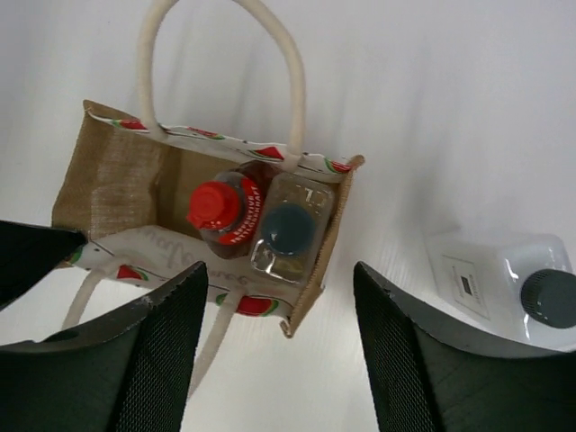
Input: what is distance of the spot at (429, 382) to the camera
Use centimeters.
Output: 7.1
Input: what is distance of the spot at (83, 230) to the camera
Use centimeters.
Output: 29.3
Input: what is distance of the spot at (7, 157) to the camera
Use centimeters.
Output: 42.9
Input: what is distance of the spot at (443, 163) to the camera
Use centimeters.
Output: 39.2
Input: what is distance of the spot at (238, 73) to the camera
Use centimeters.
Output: 40.7
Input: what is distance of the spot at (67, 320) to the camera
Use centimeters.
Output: 25.0
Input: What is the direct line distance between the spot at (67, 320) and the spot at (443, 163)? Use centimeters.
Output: 38.5
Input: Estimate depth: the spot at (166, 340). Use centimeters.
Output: 9.8
